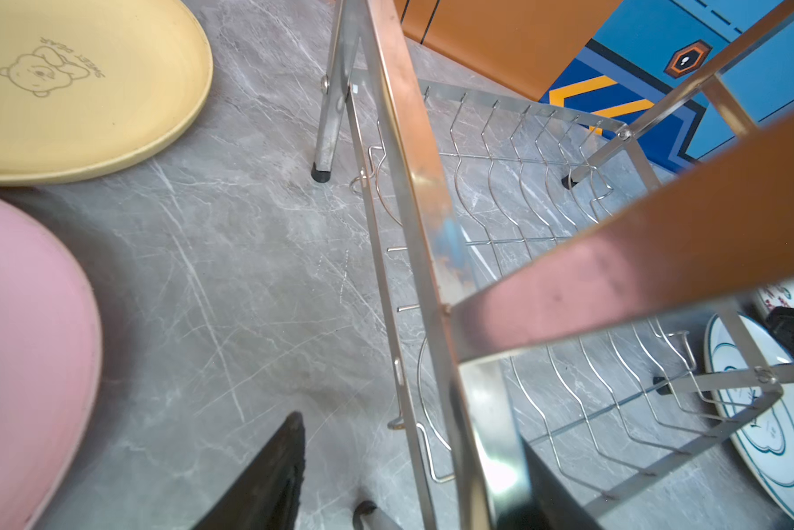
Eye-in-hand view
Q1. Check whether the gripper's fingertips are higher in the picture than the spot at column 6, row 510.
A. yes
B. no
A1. A

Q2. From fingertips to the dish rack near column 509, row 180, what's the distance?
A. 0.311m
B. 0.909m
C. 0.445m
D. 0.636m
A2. A

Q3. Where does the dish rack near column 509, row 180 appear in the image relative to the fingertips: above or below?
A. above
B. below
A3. A

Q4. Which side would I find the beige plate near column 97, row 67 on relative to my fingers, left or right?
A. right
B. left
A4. B

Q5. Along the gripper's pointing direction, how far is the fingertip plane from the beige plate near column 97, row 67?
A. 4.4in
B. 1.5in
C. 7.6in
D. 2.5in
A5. C

